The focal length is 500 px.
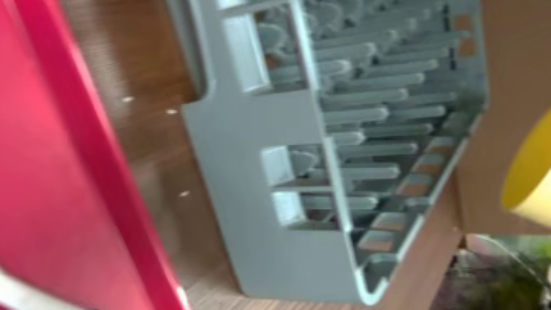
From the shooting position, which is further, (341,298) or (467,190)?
(467,190)

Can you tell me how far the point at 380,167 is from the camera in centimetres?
40.7

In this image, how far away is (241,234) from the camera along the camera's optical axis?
0.357 meters

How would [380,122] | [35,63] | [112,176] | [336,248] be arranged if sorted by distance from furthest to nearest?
1. [380,122]
2. [336,248]
3. [112,176]
4. [35,63]

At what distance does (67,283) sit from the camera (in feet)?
0.866

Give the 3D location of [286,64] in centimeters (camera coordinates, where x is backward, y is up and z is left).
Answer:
(-29.7, 5.4, -0.7)

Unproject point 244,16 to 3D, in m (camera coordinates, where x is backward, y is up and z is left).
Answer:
(-0.294, 0.081, 0.017)

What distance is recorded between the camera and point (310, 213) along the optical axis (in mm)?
332

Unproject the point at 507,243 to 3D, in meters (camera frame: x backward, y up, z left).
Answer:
(-2.348, -0.436, -1.142)

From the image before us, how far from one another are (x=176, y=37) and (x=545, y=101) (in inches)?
26.42

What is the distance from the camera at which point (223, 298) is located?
36.8 cm

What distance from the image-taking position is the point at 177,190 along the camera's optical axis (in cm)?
33.3

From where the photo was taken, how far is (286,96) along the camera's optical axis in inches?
11.58

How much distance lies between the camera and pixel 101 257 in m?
0.282

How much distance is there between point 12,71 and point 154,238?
11.5 centimetres

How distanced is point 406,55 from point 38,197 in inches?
17.47

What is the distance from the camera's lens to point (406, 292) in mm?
677

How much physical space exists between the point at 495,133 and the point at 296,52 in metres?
0.669

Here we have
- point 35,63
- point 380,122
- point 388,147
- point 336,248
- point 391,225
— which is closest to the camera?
point 35,63

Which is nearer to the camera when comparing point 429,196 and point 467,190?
point 429,196

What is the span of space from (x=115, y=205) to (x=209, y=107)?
8.6 cm

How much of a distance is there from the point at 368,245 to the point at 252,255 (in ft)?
0.336

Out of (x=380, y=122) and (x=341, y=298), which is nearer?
(x=341, y=298)
